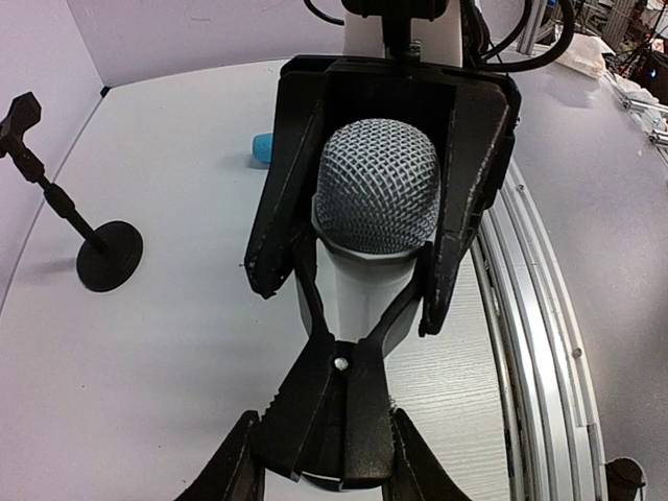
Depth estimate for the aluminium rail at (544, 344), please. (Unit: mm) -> 336 mm
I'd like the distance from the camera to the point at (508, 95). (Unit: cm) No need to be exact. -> 12 cm
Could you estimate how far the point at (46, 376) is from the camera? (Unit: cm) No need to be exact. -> 35 cm
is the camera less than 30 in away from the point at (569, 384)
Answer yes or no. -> yes
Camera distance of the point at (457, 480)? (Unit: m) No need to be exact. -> 0.28 m
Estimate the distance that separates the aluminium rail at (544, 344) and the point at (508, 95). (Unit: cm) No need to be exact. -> 33 cm
